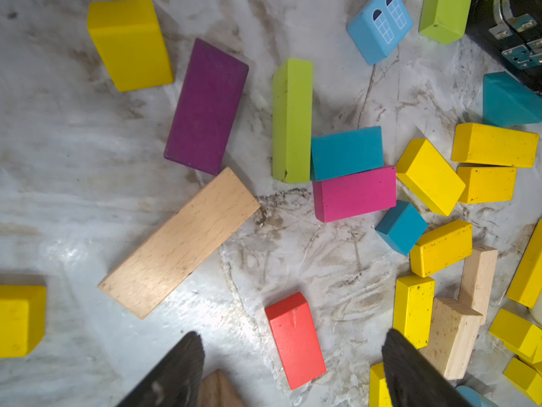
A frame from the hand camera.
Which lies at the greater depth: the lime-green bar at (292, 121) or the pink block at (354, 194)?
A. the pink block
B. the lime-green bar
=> A.
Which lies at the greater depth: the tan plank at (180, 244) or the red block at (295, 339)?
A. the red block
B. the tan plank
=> A.
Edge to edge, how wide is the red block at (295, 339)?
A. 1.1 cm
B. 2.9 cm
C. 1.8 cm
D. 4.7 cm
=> B.
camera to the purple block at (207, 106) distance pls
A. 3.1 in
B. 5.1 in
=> B.
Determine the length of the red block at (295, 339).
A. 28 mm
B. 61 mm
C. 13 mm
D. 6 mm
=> B.
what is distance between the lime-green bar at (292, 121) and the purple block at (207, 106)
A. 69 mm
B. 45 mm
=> B.
